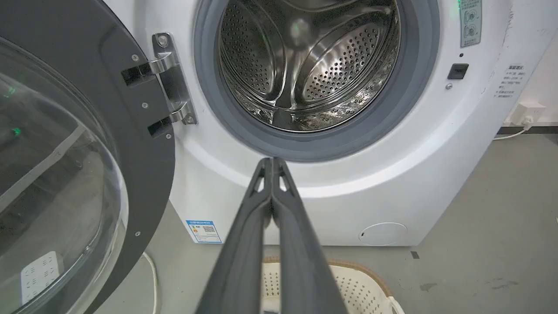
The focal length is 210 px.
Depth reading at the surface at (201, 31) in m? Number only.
0.280
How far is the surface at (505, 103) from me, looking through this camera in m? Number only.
0.292
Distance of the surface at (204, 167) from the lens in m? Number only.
0.408
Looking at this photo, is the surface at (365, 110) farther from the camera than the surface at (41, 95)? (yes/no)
yes
